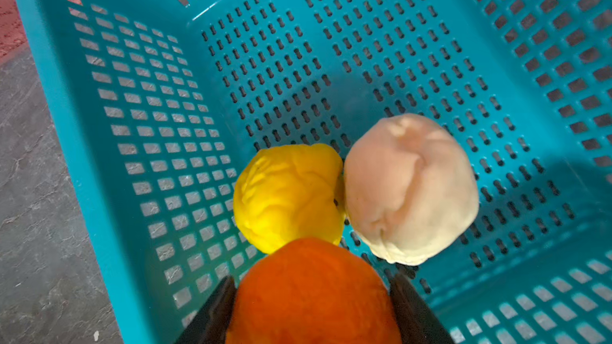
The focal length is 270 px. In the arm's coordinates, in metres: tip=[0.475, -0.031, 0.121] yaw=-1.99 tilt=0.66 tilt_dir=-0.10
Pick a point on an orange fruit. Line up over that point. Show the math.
Orange fruit: at (313, 324)
Where the gripper would land: (305, 292)
Error right in the picture ≈ 0.008 m
Error up in the picture ≈ 0.002 m
Picture right, in the arm's axes = (cos(yaw), sin(yaw)) = (cos(-1.99), sin(-1.99)) = (-0.407, -0.913)
Picture up, in the arm's axes = (-sin(yaw), cos(yaw)) = (0.913, -0.407)
Move = error right × picture right + error up × picture up = 0.008 × (-0.407, -0.913) + 0.002 × (0.913, -0.407) = (-0.001, -0.008) m
Target = tip + move = (0.475, -0.031) + (-0.001, -0.008) = (0.474, -0.039) m
Distance to move = √((-0.001)² + (-0.008)²) = 0.008 m
Lined up before moving (within 0.02 m)? 0.008 < 0.02, so yes
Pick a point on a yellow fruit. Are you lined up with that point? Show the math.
Yellow fruit: at (288, 195)
Where the gripper would land: (305, 292)
Error right in the picture ≈ -0.019 m
Error up in the picture ≈ 0.030 m
Picture right, in the arm's axes = (cos(yaw), sin(yaw)) = (cos(-1.99), sin(-1.99)) = (-0.407, -0.913)
Picture up, in the arm's axes = (-sin(yaw), cos(yaw)) = (0.913, -0.407)
Move = error right × picture right + error up × picture up = -0.019 × (-0.407, -0.913) + 0.030 × (0.913, -0.407) = (0.035, 0.005) m
Target = tip + move = (0.475, -0.031) + (0.035, 0.005) = (0.510, -0.026) m
Distance to move = √(0.035² + 0.005²) = 0.035 m
Lined up (within 0.02 m)? 0.035 ≥ 0.02, so no
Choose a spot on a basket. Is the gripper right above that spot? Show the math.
Basket: at (57, 83)
Where the gripper would land: (305, 292)
Error right in the picture ≈ -0.120 m
Error up in the picture ≈ 0.081 m
Picture right, in the arm's axes = (cos(yaw), sin(yaw)) = (cos(-1.99), sin(-1.99)) = (-0.407, -0.913)
Picture up, in the arm's axes = (-sin(yaw), cos(yaw)) = (0.913, -0.407)
Move = error right × picture right + error up × picture up = -0.120 × (-0.407, -0.913) + 0.081 × (0.913, -0.407) = (0.123, 0.077) m
Target = tip + move = (0.475, -0.031) + (0.123, 0.077) = (0.598, 0.046) m
Distance to move = √(0.123² + 0.077²) = 0.145 m
Lined up (within 0.02 m)? 0.145 ≥ 0.02, so no
